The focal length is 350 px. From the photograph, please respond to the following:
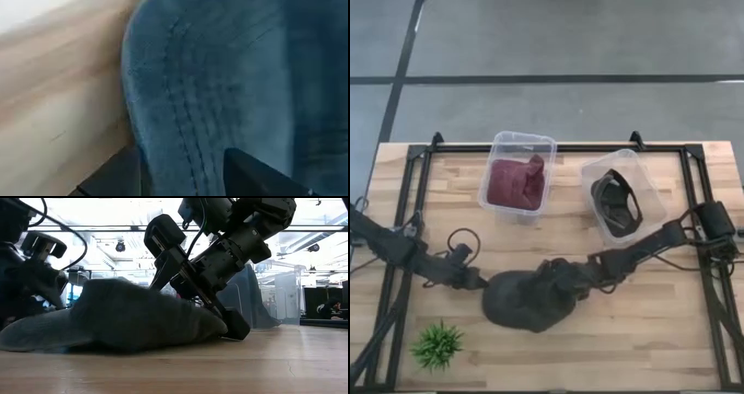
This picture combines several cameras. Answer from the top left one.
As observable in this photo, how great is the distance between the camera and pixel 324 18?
17.9cm

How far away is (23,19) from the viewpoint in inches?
4.27

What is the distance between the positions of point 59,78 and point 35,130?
20 millimetres

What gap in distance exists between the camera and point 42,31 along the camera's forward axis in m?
0.12

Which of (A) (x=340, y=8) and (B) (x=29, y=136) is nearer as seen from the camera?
(B) (x=29, y=136)

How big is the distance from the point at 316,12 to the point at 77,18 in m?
0.12

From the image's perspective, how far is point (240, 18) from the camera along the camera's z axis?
0.530 ft

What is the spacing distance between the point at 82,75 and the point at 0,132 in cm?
3.7

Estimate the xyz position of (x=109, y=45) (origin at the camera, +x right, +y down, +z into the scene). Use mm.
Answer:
(-26, -21, 142)

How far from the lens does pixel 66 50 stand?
12.4 cm

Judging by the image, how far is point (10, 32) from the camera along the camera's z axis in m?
0.10

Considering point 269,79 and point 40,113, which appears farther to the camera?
point 269,79

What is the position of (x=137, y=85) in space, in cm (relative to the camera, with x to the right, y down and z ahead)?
(-1.4, -0.5, 13.0)

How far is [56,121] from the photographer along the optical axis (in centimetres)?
12.4

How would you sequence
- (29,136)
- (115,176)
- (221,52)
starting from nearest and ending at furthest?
(115,176), (29,136), (221,52)

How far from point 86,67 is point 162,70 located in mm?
29

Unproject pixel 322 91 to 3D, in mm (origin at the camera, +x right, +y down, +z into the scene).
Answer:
(76, -3, 184)

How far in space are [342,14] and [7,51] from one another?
0.511ft

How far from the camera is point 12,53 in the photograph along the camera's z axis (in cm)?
10.7

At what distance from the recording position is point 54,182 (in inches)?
4.96

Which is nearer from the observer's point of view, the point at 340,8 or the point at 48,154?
the point at 48,154

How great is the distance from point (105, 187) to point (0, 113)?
5.1cm

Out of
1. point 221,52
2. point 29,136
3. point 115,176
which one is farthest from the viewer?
point 221,52
